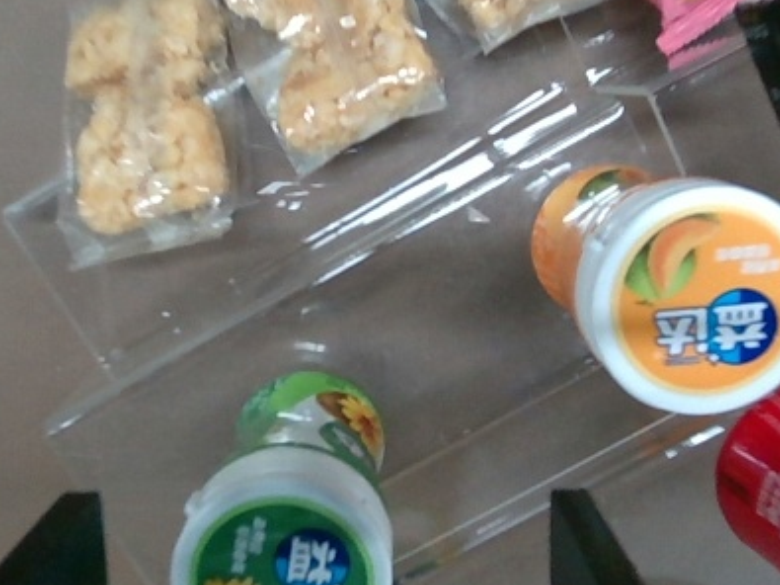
Prompt: Gripper shoves the orange-bodied bottle at pixel (684,277) sideways, camera view: which way does it go, right or left?
A. right B. left
Response: A

Prompt: Which direction should a lid resting on the orange-bodied bottle at pixel (684,277) be shifted in the image to cover the green gum at pixel (285,552) instead, left or right?
A. right B. left
Response: B

Prompt: A caption banner slides in from one edge of the photo. From which edge, top or bottom, must it come to cover the green gum at pixel (285,552) before the orange-bodied bottle at pixel (684,277)?
A. top B. bottom
Response: B

